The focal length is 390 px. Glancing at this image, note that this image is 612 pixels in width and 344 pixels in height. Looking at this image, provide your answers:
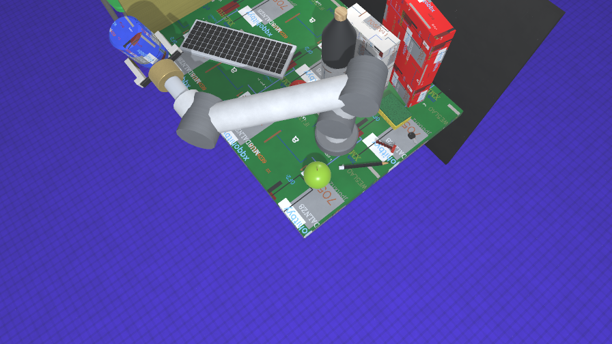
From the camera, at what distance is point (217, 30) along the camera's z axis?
126.5 cm

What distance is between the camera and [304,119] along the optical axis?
1149mm

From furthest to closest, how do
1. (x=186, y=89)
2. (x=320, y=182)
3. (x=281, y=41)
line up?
1. (x=281, y=41)
2. (x=320, y=182)
3. (x=186, y=89)

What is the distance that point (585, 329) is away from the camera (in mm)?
1563

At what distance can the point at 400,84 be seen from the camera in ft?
3.714

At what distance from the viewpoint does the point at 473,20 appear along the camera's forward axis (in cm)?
120.2

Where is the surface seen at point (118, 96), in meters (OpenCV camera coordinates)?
(-0.996, -0.401, 2.053)

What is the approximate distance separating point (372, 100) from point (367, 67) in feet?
0.247

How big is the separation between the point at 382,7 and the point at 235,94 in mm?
742

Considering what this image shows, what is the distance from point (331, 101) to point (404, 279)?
3.537 feet

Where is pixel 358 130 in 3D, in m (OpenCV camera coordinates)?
(0.148, -0.117, 1.094)

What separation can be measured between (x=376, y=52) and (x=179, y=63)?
637 mm

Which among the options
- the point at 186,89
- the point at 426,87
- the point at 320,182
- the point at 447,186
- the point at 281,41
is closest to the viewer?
the point at 186,89

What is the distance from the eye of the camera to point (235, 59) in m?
1.219

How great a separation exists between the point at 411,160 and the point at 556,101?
829 millimetres

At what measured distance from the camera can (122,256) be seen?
5.669ft

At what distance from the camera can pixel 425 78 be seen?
103.4cm

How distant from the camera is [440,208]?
177.1 cm

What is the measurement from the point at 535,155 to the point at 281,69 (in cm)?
136.9

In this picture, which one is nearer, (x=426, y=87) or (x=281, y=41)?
(x=426, y=87)

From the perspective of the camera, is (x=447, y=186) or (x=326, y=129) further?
(x=447, y=186)

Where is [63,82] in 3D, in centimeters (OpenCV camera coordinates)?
(-131.5, -48.8, 209.9)

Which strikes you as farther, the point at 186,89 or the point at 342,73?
the point at 342,73
